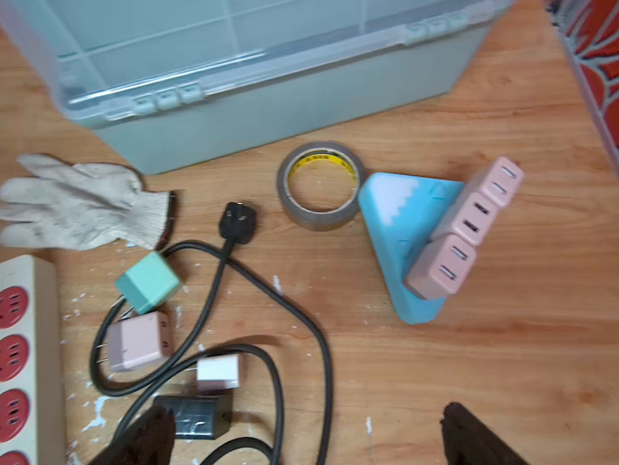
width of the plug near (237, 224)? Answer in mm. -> 36 mm or so.
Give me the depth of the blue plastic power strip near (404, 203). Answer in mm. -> About 275 mm.
